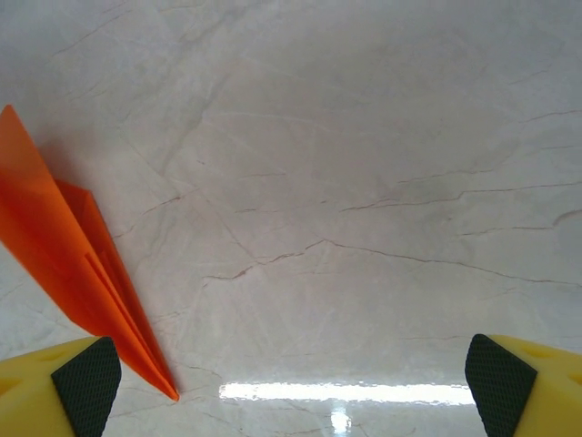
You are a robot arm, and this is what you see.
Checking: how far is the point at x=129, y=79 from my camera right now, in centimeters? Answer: 20.1 centimeters
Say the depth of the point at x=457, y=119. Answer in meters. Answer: 0.146 meters
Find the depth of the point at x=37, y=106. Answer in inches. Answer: 8.9 inches
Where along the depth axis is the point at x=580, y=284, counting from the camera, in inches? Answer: 5.2 inches
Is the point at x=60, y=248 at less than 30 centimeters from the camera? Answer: yes
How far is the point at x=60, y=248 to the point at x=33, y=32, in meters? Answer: 0.140 meters
